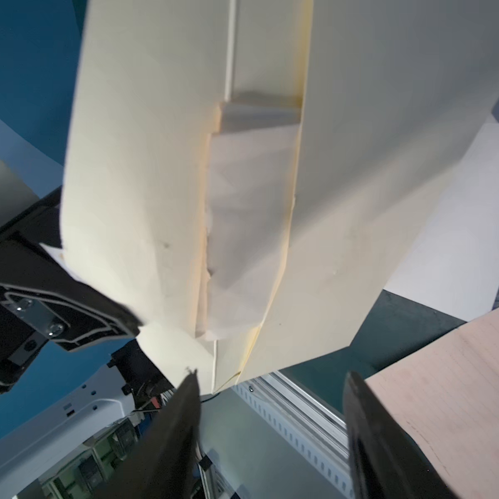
Q1. After going 20 centimeters forward, am I still short of the paper at [450, 271]?
A1. No

Q2. Before grasping the paper at [450, 271], should you move the gripper right?
A2. Yes

